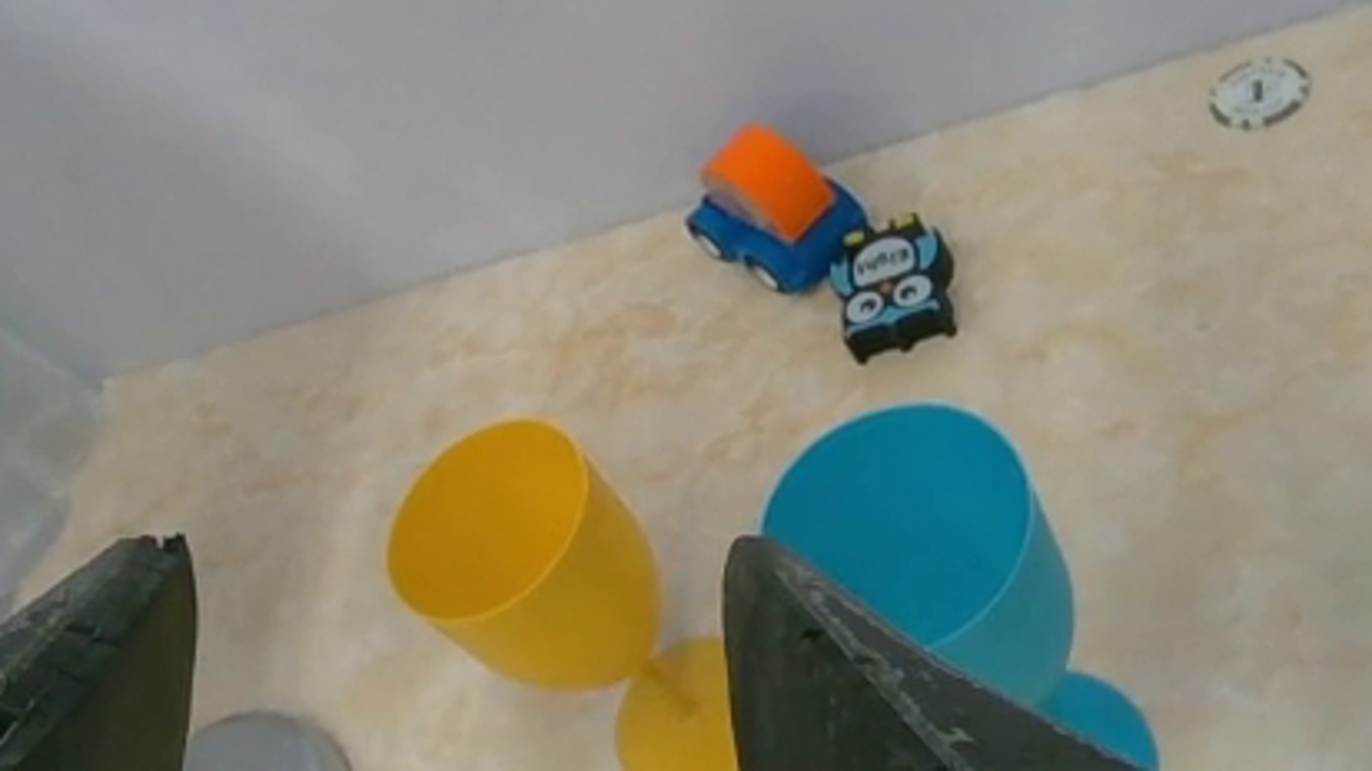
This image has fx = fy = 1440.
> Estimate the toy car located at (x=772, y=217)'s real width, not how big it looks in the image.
Around 7.7 centimetres
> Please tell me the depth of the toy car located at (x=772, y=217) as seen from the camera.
Around 68.8 centimetres
